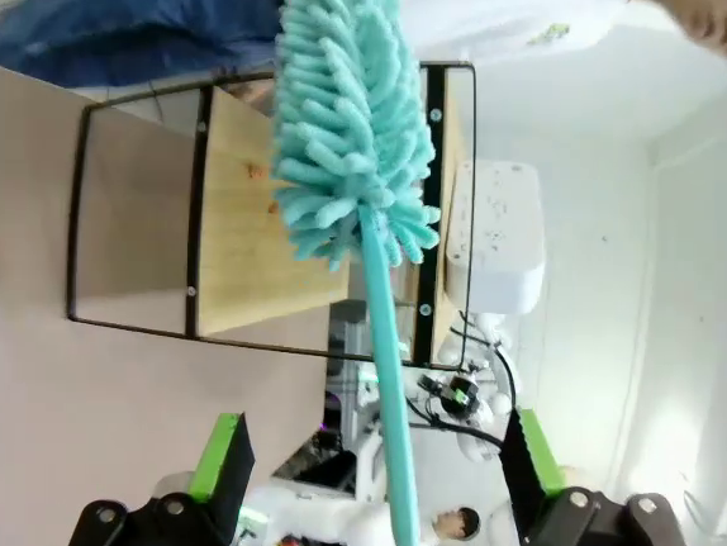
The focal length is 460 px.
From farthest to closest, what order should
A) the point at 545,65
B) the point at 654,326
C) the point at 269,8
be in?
the point at 654,326 > the point at 545,65 > the point at 269,8

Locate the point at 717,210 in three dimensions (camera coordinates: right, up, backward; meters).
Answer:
(2.084, 0.382, -2.121)

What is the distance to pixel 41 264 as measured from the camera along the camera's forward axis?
34.3cm

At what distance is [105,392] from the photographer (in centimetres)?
42.9

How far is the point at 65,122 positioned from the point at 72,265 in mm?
138

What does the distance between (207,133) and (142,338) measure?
27.8 cm

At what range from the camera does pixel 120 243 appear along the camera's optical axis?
44.8cm

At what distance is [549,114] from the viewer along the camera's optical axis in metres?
2.920

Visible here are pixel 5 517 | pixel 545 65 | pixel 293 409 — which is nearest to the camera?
pixel 5 517

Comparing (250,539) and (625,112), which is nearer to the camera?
(250,539)

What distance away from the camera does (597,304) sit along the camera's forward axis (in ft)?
10.493

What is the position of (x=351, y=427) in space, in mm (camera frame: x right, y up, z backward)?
(-54, -728, -2087)

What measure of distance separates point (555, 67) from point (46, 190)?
2.678 metres

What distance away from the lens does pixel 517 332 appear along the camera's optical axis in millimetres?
3358

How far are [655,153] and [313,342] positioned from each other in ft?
10.824

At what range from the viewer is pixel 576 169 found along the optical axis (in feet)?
10.522

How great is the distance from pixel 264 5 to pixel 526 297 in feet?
1.573

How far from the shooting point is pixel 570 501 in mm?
84

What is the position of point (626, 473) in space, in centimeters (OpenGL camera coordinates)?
(206.8, -153.9, -294.5)

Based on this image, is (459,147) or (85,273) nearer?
(459,147)

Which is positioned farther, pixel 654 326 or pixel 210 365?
pixel 654 326

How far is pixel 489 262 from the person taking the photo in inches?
11.86

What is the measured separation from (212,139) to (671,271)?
329.3cm
